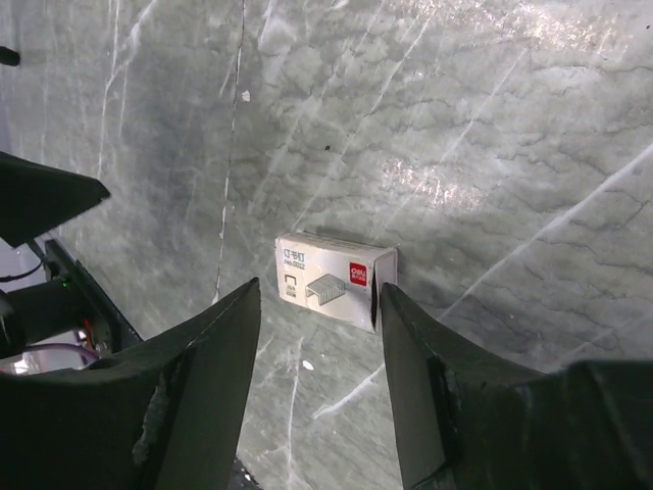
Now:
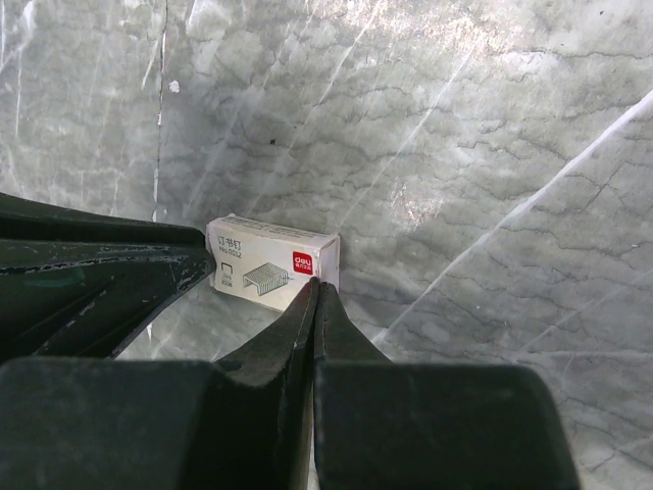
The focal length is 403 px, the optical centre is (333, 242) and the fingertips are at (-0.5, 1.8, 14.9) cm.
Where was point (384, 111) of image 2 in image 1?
[428, 122]
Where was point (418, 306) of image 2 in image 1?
[454, 311]
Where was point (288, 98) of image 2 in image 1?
[342, 108]
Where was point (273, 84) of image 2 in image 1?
[330, 95]
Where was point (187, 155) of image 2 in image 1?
[253, 158]
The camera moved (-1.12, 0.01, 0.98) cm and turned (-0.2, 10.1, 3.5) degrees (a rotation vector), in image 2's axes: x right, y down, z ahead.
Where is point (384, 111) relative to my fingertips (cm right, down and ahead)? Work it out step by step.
In image 1: (428, 122)
Lens distortion: small
Without the rotation = (428, 122) rotated by (0.2, -10.1, -3.5) degrees = (348, 120)
Shift in x = 348 - 384 = -36 px
Pixels from centre = 348 - 333 = 15 px
Depth = (focal length * move right - pixels from centre * move ahead) / shift = (403 * (-1.12) - 15 * 0.98) / (-36) = (-451.36 - 14.7) / (-36) = -466.06 / (-36) = 12.9 cm
Right of the camera = (x - centre x) * depth / focal length = (384 - 333) * 12.9 / 403 = 1.6 cm
Down from the camera = (y - centre y) * depth / focal length = (111 - 242) * 12.9 / 403 = -4.2 cm
Offset = (right, down, depth) - fingertips = (1.6, -4.2, 12.9) - (-0.5, 1.8, 14.9) = (2.1, -6.0, -2.0) cm
Between the fingers? no
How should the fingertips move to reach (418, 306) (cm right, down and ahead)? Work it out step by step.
In image 1: (454, 311)
Lens distortion: small
Without the rotation = (454, 311) rotated by (0.2, -10.1, -3.5) degrees = (383, 302)
Shift in x = 383 - 418 = -35 px
Pixels from centre = 383 - 333 = 50 px
Depth = (focal length * move right - pixels from centre * move ahead) / shift = (403 * (-1.12) - 50 * 0.98) / (-35) = (-451.36 - 49) / (-35) = -500.36 / (-35) = 14.3 cm
Right of the camera = (x - centre x) * depth / focal length = (418 - 333) * 14.3 / 403 = 3.0 cm
Down from the camera = (y - centre y) * depth / focal length = (306 - 242) * 14.3 / 403 = 2.3 cm
Offset = (right, down, depth) - fingertips = (3.0, 2.3, 14.3) - (-0.5, 1.8, 14.9) = (3.5, 0.5, -0.6) cm
Between the fingers? maybe
